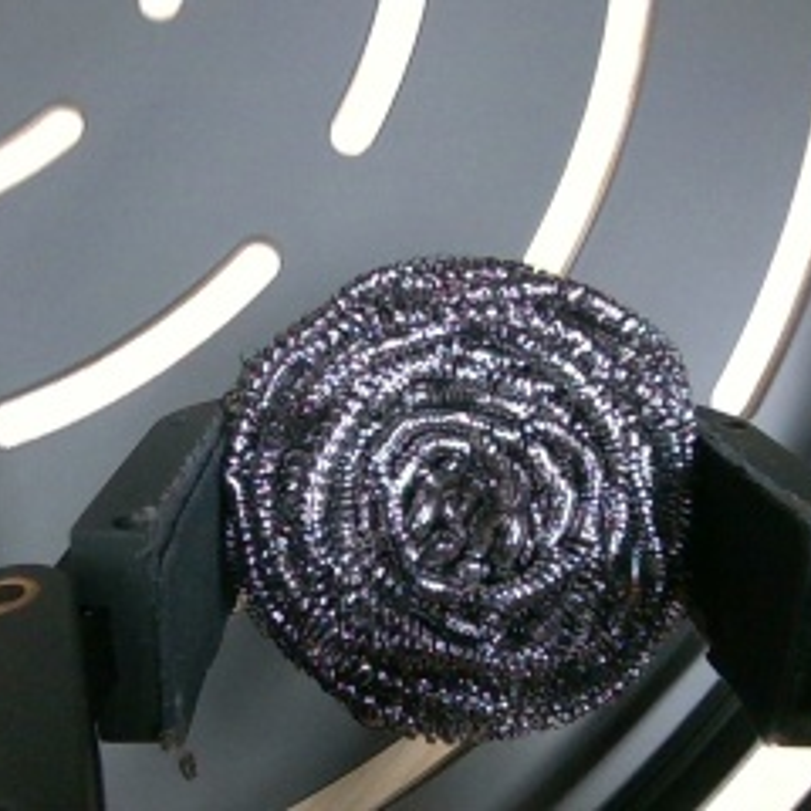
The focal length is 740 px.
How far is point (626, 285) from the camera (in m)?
0.129
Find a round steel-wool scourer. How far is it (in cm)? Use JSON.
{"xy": [464, 420], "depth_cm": 8.2}
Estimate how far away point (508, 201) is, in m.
0.129
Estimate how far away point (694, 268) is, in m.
0.130
